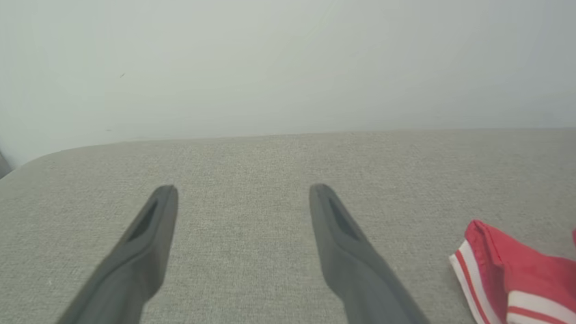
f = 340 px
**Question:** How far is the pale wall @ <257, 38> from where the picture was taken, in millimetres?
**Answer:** 569 millimetres

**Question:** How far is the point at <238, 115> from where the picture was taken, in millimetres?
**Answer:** 641 millimetres

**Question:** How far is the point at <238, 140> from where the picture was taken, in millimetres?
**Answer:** 444 millimetres

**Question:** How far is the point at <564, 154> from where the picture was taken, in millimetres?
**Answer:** 374 millimetres

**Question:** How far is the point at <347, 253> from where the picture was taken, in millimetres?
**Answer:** 79 millimetres

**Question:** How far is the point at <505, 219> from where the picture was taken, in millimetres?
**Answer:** 280 millimetres

